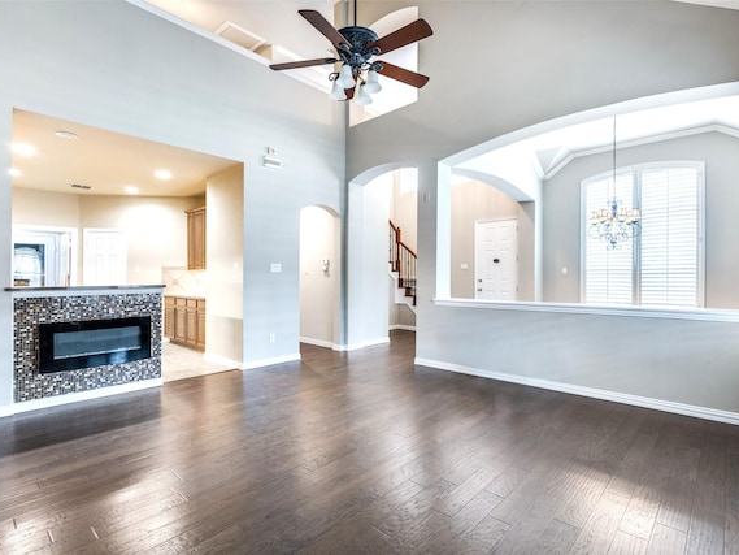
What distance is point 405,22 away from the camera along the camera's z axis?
575 cm

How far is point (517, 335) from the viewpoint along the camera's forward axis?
4441 millimetres

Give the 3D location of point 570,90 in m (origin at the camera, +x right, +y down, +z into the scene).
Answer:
(2.13, -1.97, 3.96)

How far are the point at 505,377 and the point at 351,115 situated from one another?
476 centimetres

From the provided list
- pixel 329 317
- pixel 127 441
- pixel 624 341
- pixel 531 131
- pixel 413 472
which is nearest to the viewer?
pixel 413 472

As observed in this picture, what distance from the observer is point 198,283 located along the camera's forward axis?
23.1 ft

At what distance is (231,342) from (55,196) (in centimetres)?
468

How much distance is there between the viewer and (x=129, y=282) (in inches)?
290

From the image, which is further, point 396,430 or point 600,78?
point 600,78

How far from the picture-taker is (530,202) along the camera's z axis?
7.61 meters

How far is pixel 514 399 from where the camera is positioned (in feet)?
12.5

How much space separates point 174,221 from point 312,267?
117 inches

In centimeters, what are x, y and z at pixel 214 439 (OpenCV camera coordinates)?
(-116, 122, 288)

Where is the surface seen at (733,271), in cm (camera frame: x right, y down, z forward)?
(557, -10, 568)

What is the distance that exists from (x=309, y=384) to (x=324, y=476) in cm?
207

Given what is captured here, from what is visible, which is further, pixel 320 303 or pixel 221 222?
pixel 320 303

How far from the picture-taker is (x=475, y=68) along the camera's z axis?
4.74 metres

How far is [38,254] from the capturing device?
6.96 meters

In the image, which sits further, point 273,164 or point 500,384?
point 273,164

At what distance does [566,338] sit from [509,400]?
988 mm

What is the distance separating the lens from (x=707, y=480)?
7.44 ft

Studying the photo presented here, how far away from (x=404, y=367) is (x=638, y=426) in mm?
2683

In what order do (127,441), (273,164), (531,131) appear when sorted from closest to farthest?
(127,441)
(531,131)
(273,164)
